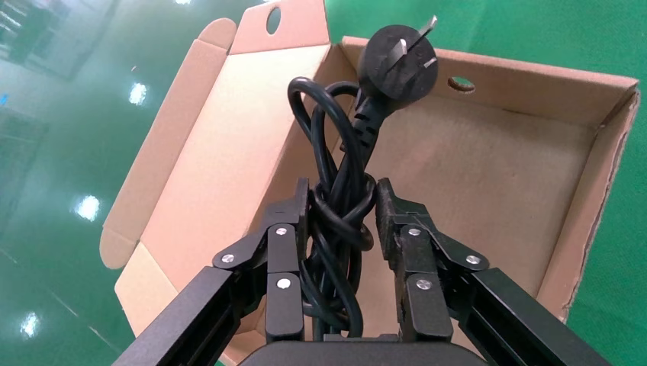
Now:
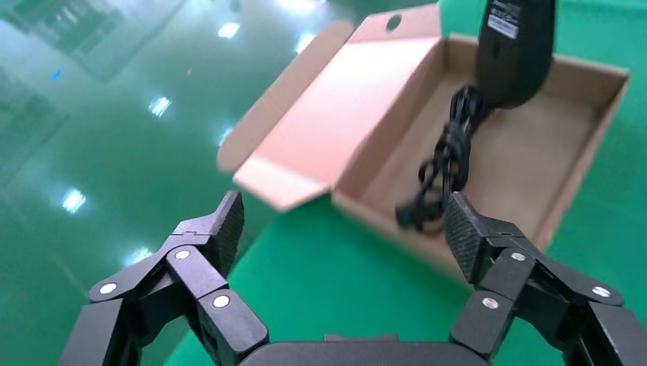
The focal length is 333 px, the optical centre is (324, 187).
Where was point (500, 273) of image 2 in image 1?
on the gripper
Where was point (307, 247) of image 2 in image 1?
out of view
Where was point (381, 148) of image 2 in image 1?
hidden
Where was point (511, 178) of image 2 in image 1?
hidden
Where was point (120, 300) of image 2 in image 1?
on the gripper
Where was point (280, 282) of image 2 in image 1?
out of view
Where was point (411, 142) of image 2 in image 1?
hidden
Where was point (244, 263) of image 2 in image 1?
out of view
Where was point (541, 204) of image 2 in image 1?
hidden
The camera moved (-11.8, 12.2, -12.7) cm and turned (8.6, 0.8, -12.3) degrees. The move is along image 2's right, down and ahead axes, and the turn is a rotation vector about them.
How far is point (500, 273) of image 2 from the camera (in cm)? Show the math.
Same point in image 1: it moves with the camera, so can't triangulate
Depth by eye ≈ 9.7 cm
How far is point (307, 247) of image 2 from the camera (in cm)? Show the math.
Same point in image 1: out of view, so can't triangulate
Depth by eye ≈ 38.7 cm
